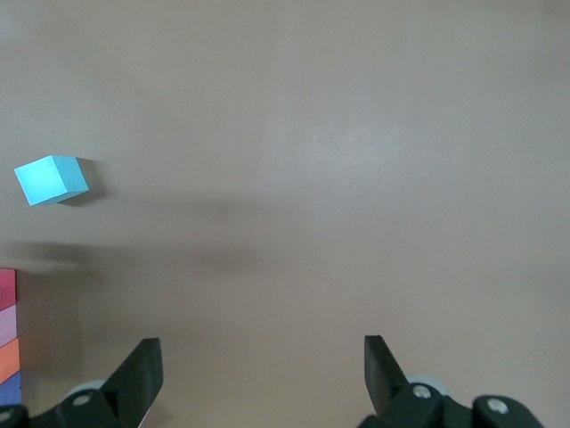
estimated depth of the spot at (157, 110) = 554 millimetres
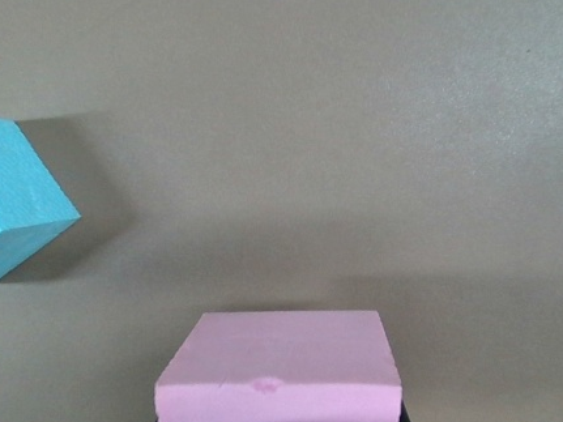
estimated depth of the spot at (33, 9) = 255 millimetres
